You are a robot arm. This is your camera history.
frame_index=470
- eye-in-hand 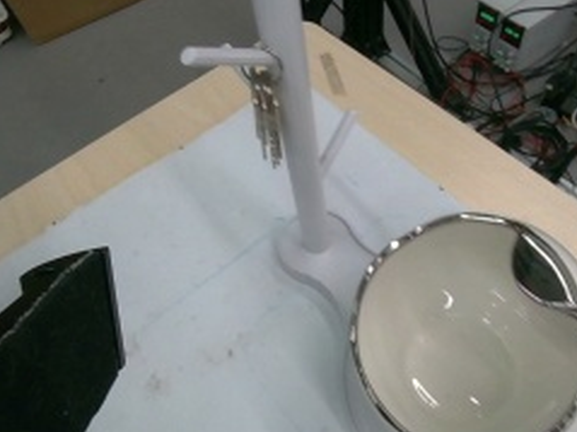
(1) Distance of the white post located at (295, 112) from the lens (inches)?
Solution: 10.7 in
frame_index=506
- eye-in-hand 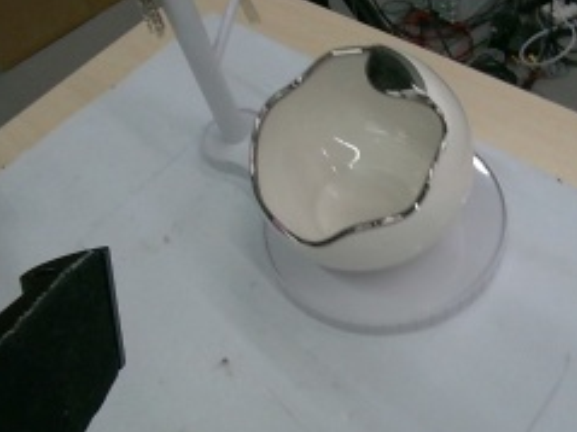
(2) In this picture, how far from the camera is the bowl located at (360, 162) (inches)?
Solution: 14.6 in
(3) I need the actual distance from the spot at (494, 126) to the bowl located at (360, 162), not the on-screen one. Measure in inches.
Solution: 5.1 in
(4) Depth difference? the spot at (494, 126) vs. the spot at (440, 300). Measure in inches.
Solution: 4.2 in
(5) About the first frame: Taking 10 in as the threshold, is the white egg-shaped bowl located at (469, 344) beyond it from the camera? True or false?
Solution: true
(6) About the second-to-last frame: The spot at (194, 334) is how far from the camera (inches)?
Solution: 14.9 in
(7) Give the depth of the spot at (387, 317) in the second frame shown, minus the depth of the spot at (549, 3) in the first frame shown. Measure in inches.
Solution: -39.0 in
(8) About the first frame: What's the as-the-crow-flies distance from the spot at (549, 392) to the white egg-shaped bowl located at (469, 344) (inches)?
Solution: 3.4 in
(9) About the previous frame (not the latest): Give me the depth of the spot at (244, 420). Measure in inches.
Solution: 13.3 in
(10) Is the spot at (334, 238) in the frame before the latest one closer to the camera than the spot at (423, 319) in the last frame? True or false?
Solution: false
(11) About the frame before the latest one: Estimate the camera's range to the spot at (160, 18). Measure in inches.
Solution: 68.7 in
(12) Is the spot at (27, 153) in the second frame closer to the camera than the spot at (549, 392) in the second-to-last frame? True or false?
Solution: false
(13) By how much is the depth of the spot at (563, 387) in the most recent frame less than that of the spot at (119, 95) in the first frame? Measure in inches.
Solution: 50.1 in
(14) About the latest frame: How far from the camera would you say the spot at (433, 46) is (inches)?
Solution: 55.4 in
